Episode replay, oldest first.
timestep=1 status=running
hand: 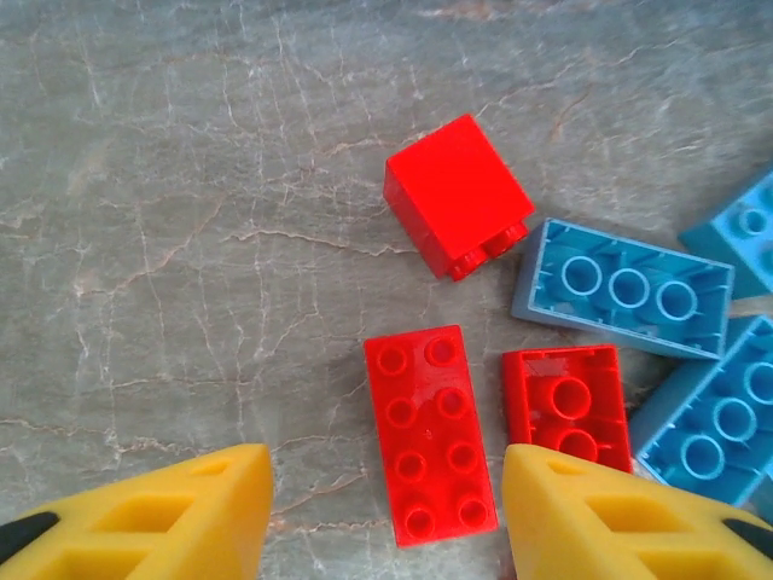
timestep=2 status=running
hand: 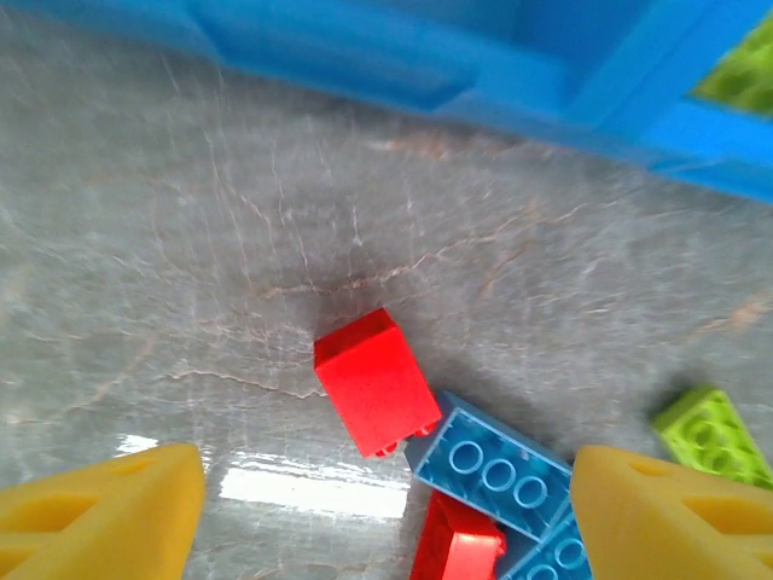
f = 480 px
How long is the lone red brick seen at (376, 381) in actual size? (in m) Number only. 0.047
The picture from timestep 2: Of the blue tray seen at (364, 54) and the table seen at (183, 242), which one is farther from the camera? table
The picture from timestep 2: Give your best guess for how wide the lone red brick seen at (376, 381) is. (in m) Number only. 0.032
